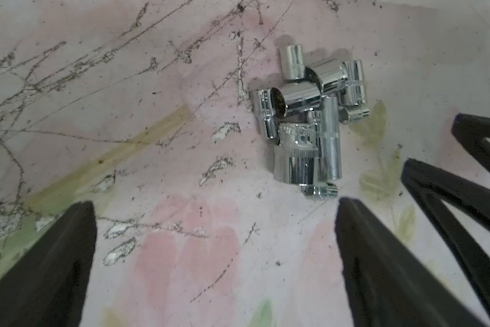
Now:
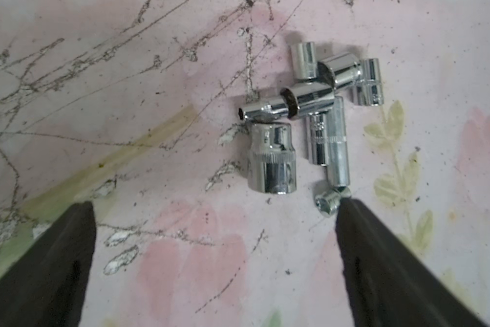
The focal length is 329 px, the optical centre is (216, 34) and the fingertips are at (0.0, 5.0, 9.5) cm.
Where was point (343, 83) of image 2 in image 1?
[329, 83]
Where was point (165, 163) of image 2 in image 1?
[162, 159]
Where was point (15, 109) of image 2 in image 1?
[20, 108]
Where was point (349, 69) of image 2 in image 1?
[334, 70]
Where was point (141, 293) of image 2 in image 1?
[139, 282]
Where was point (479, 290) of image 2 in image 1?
[461, 280]
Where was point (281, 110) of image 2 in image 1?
[271, 109]
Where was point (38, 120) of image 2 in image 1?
[41, 119]
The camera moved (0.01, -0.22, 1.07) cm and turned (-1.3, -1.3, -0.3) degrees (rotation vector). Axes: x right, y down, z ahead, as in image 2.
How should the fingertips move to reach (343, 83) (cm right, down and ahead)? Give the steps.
In image 1: (329, 83)
Lens distortion: small
Corrected for the turn = (329, 83) rotated by (1.3, 1.3, 0.3) degrees = (337, 76)
Parallax in y = 76 − 83 = -7 px, too small to triangulate
Depth ≈ 17.8 cm
Right of the camera ≈ 6.9 cm
Down from the camera ≈ 2.5 cm
Offset = (right, down, depth) − fingertips = (6.9, 2.5, 17.8) − (0.0, 5.0, 9.5) = (6.9, -2.5, 8.3) cm
Is that point where the fingertips would close? no
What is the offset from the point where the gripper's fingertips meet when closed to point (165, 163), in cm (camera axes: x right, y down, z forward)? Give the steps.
In image 1: (162, 159)
Lens distortion: small
Corrected for the turn = (162, 159) rotated by (1.3, 1.3, 0.3) degrees = (169, 150)
Parallax in y = 150 − 163 = -13 px
Pixels from centre = 150 − 34 = 116 px
Depth = (focal length × move down − pixels from centre × move ahead) / parallax = (329 × (-0.22) − 116 × 1.07) / (-13) = (-72.38 − 124.12) / (-13) = -196.5 / (-13) = 15.1 cm
Right of the camera ≈ -2.3 cm
Down from the camera ≈ 5.5 cm
Offset = (right, down, depth) − fingertips = (-2.3, 5.5, 15.1) − (0.0, 5.0, 9.5) = (-2.3, 0.5, 5.6) cm
Is that point where the fingertips would close? no
